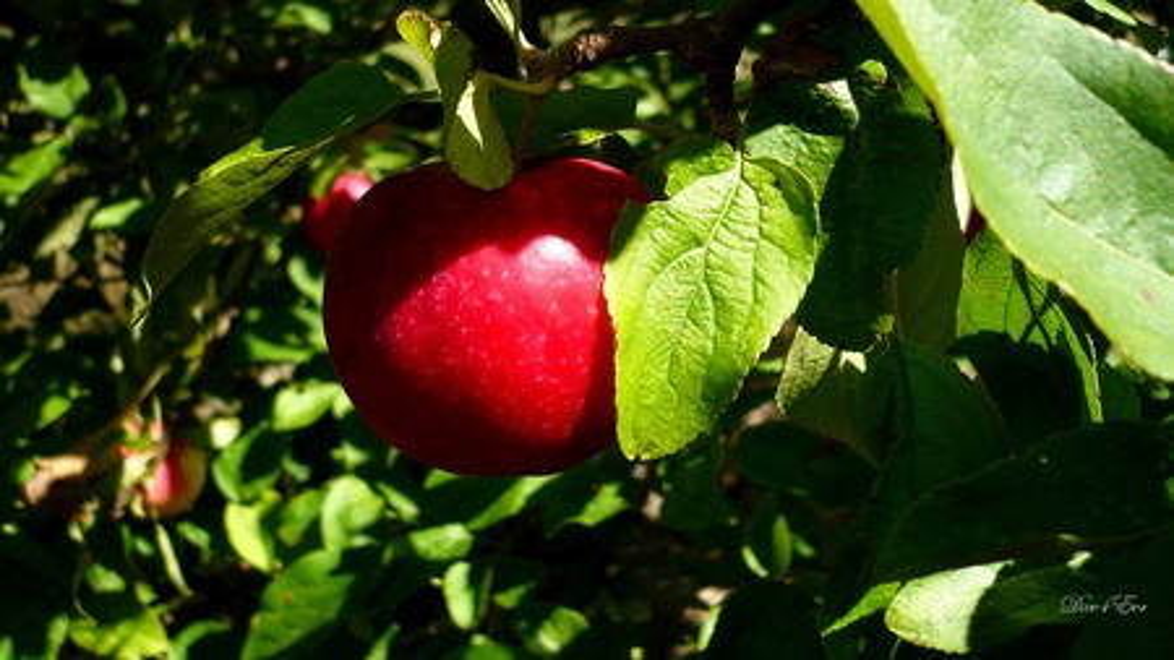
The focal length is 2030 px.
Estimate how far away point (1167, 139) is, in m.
0.406
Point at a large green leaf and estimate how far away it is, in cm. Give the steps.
Pixel: (703, 290)
Endpoints: (637, 457), (752, 160)
Size in the image = √((752 − 637)² + (457 − 160)²) = 318 px
Real size ≈ 7.0 cm
Depth = focal length × real size ÷ size in the image = 2030 × 7.0 ÷ 318 = 44.7 cm
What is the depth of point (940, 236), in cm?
52.3
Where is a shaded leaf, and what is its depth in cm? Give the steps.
Pixel: (872, 210)
Endpoints: (841, 345), (901, 84)
Size in the image = √((901 − 841)² + (345 − 84)²) = 268 px
Real size ≈ 6.1 cm
Depth = focal length × real size ÷ size in the image = 2030 × 6.1 ÷ 268 = 46.2 cm
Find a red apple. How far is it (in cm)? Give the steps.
Pixel: (481, 316)
Endpoints: (468, 473), (491, 191)
Size in the image = √((491 − 468)² + (473 − 191)²) = 283 px
Real size ≈ 7.0 cm
Depth = focal length × real size ÷ size in the image = 2030 × 7.0 ÷ 283 = 50.2 cm
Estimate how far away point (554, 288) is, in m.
0.493
